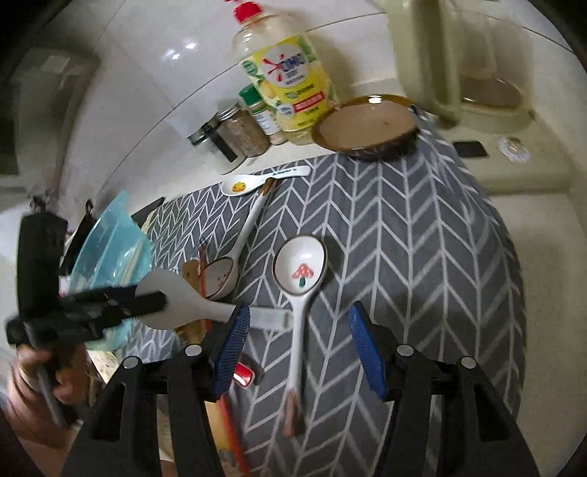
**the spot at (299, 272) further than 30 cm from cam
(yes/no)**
no

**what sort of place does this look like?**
a kitchen counter

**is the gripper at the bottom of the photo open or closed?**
it's open, with its two jaws apart.

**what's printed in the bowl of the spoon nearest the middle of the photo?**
a small red mushroom-like design

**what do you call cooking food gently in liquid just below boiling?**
simmering

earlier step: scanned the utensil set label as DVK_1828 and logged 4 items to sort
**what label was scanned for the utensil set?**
DVK_1828

